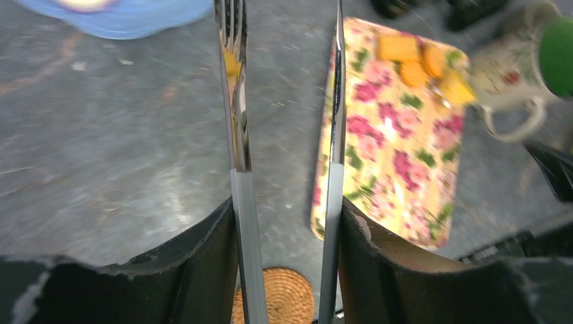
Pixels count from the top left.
**Question:** If a laser pointer held at the yellow biscuit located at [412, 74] put its dot on the green-lined mug, in which direction across the image was it shining, right or left?
**Answer:** right

**Question:** If this photo were printed on thin paper and held up to a light, would the green-lined mug look to the left or right of the yellow biscuit when seen from the back?
**Answer:** left

